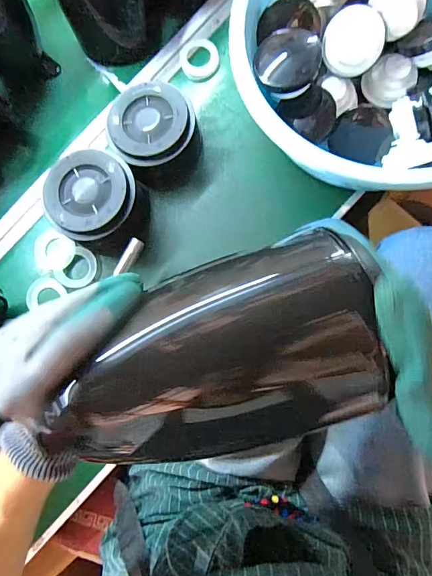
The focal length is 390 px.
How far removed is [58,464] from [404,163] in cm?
50.3

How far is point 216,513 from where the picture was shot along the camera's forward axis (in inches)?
15.57

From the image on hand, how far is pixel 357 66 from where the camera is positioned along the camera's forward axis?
47.6 cm

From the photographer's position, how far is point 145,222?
1.870ft

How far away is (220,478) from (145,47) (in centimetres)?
61.6

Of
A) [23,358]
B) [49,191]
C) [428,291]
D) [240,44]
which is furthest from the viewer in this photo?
[49,191]

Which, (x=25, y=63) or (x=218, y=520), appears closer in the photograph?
(x=218, y=520)

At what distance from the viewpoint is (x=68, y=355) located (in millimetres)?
209

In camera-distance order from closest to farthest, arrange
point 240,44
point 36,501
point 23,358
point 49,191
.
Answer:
point 23,358
point 36,501
point 240,44
point 49,191

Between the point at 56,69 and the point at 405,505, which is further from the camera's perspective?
the point at 56,69

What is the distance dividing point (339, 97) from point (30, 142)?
0.470m

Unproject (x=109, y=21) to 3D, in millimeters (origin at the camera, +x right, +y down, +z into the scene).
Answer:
(-147, -368, 538)

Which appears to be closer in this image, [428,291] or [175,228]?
[428,291]

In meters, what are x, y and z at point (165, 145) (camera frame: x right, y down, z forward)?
(-0.068, -0.190, 0.515)

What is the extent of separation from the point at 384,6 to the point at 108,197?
16.03 inches

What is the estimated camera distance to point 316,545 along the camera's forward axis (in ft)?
1.188

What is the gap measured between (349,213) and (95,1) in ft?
1.455

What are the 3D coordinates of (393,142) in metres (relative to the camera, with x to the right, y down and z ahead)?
(0.227, -0.186, 0.500)

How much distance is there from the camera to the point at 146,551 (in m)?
0.411

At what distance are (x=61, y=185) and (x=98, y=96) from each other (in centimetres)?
20.4

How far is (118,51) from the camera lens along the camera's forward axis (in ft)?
1.936

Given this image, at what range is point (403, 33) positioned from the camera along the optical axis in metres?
0.485

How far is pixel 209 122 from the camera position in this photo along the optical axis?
582mm
